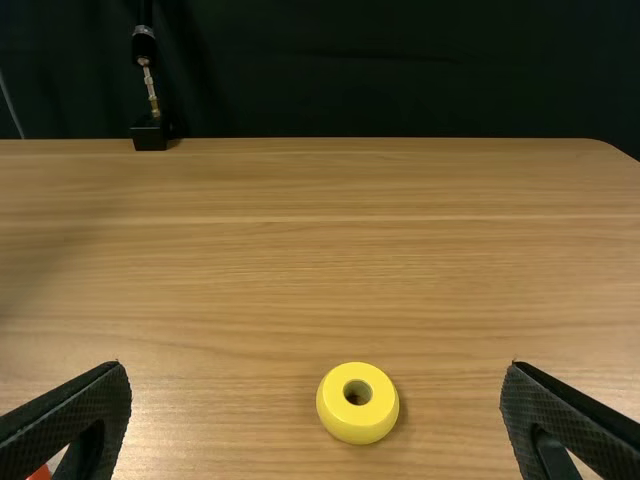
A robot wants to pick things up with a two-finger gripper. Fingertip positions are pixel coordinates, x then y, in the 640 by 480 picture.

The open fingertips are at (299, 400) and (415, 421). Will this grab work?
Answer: Yes

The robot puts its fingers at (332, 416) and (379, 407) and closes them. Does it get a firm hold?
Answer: No

